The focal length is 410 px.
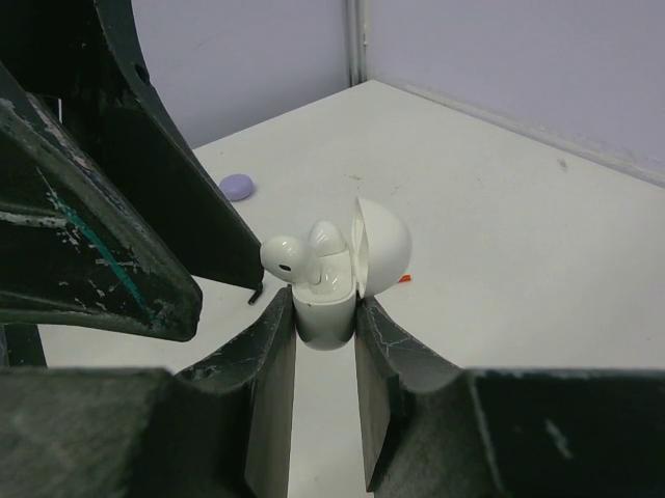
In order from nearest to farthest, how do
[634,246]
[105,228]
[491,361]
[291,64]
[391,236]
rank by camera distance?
1. [105,228]
2. [391,236]
3. [491,361]
4. [634,246]
5. [291,64]

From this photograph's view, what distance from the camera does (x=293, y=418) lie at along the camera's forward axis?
0.34 meters

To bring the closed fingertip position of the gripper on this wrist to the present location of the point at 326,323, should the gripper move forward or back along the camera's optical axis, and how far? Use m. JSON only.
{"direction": "back", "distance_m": 0.025}

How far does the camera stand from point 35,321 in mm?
93

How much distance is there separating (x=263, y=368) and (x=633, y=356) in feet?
1.29

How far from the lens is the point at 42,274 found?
0.295 feet

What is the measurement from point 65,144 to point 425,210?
471 mm

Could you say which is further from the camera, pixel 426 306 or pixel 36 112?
pixel 426 306

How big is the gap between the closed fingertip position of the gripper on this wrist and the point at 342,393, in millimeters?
226

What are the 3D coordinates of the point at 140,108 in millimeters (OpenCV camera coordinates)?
(-60, -44, 126)

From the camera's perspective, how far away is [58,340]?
0.42 meters

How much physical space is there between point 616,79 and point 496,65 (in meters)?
0.17

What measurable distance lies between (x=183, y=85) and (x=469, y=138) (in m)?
0.48

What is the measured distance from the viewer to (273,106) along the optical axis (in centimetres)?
80.8

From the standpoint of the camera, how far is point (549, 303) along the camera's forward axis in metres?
0.40

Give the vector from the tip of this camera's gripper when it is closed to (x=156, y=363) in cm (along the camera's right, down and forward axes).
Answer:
(-16.7, 9.2, 23.8)

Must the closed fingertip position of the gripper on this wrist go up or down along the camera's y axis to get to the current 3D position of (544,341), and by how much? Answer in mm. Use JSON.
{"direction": "down", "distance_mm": 67}

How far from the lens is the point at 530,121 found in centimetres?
62.5

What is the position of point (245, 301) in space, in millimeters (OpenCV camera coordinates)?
(-93, 55, 435)

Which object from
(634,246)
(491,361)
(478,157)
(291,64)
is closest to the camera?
(491,361)

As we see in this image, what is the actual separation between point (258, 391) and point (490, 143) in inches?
25.44

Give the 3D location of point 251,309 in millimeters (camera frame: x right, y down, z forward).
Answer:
(-84, 62, 426)

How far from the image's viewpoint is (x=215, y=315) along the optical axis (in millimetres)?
425

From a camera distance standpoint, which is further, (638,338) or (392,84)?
(392,84)

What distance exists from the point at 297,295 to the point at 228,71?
70.0 centimetres

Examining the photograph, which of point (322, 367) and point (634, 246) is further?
point (634, 246)

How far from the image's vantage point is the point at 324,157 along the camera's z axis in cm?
63.9
